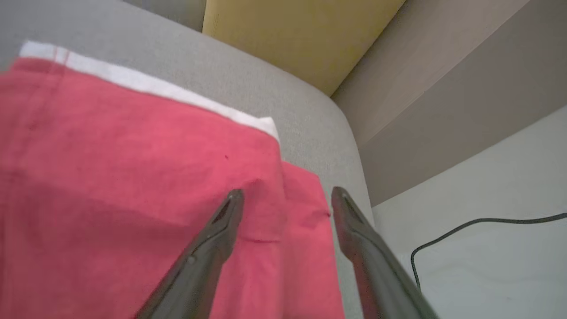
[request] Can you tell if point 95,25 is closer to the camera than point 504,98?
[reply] yes
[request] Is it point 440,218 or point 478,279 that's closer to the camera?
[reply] point 478,279
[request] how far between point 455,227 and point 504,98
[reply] 0.270 metres
